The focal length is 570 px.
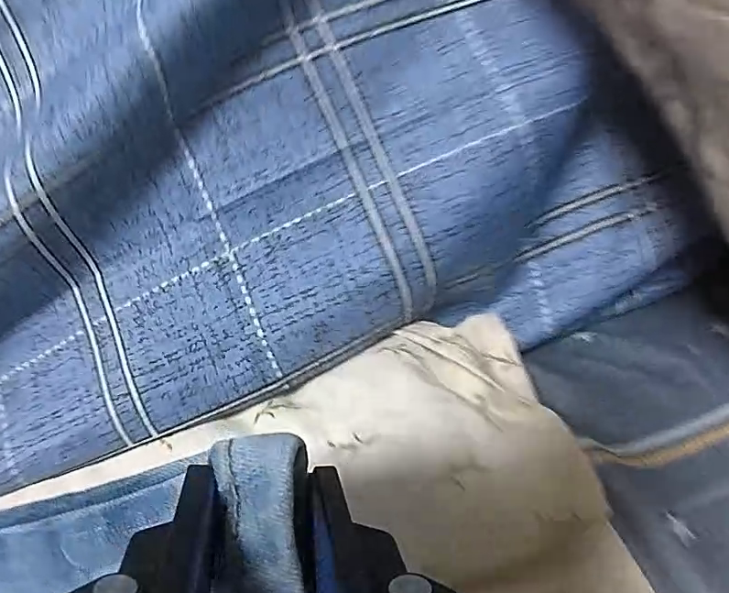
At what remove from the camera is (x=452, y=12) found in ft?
0.81

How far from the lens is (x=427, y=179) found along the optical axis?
0.840ft

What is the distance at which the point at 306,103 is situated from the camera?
24.5 cm

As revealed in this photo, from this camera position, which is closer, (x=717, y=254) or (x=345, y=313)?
(x=345, y=313)

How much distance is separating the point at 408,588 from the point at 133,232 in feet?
0.70

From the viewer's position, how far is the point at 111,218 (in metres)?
0.23

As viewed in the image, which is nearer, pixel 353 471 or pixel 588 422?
pixel 353 471

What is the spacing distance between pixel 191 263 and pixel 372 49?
0.13 meters

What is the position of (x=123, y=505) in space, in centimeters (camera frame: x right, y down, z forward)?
(-11.1, 9.9, 23.5)

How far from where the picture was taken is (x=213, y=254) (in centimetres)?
25.1

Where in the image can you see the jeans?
(255,538)

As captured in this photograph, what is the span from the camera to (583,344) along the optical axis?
1.013 ft

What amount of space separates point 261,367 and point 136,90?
0.14 metres

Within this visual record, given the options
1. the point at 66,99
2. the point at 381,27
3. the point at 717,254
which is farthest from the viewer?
the point at 717,254

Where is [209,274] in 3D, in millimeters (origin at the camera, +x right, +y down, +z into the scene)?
(-71, -10, 252)

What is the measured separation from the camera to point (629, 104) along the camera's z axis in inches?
10.32

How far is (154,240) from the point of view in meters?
0.25

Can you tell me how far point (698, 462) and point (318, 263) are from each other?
8.28 inches
